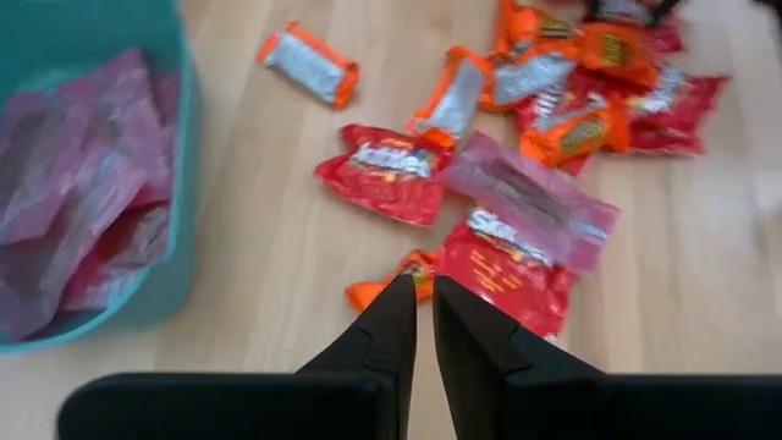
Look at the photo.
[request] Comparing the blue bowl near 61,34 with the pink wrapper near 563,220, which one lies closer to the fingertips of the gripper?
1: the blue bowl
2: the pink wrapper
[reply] 2
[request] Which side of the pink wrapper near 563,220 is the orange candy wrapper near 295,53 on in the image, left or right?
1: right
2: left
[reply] 2
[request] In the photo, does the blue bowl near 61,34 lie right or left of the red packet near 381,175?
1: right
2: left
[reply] 2
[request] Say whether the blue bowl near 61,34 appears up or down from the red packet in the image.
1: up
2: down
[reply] 1
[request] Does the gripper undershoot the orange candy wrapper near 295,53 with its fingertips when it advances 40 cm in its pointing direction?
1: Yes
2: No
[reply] 2
